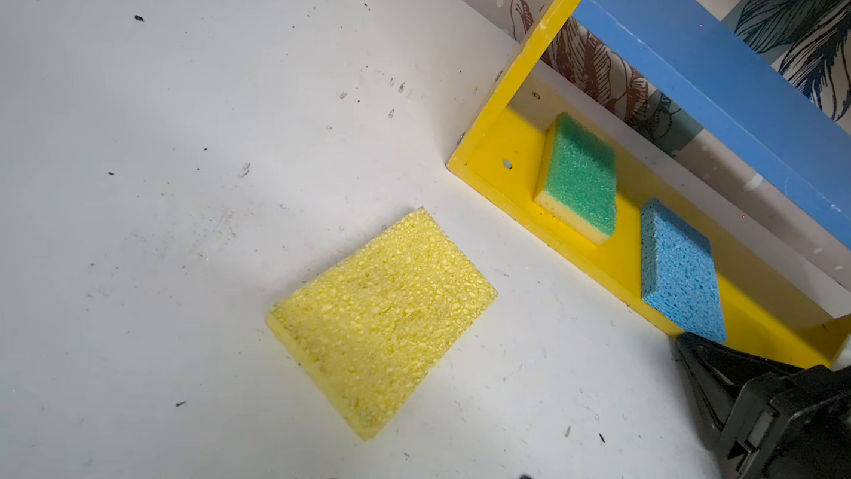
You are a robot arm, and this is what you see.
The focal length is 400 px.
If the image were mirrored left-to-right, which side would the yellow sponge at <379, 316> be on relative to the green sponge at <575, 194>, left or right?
Right
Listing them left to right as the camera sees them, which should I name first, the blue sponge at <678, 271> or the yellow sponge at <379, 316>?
The yellow sponge
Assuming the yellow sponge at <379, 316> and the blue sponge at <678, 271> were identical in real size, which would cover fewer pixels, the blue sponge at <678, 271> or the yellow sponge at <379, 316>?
The blue sponge
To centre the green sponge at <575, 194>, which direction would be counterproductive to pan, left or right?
Left
